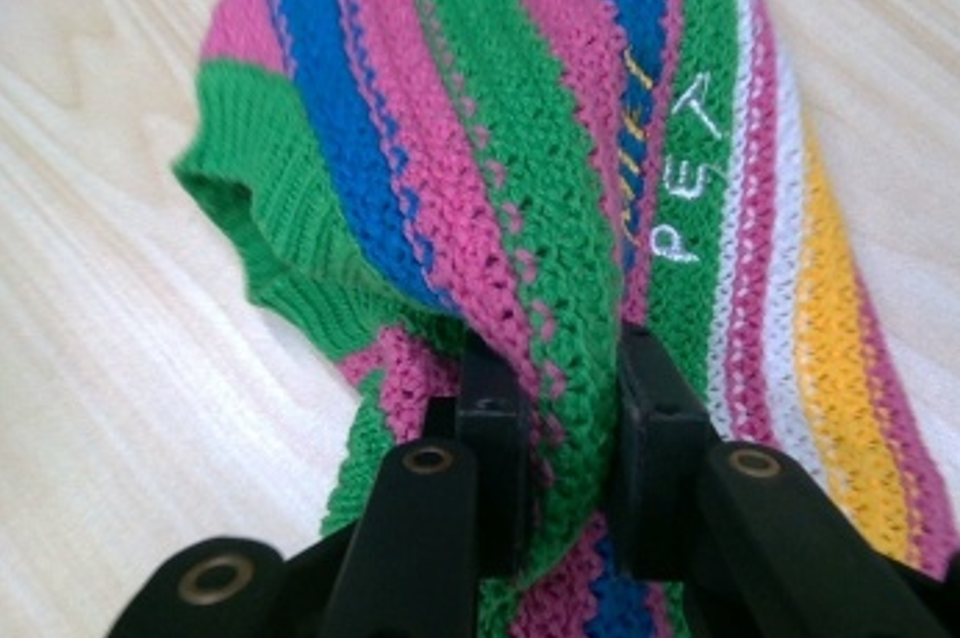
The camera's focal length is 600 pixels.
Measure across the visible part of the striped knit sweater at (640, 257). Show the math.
Actual span ≈ 11.0 cm
Edges: (341, 369), (828, 188)
Apparent span = √((828 − 341)² + (369 − 188)²) = 520 px
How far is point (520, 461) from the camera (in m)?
0.074
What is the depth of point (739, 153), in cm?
12.7
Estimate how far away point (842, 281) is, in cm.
12.0
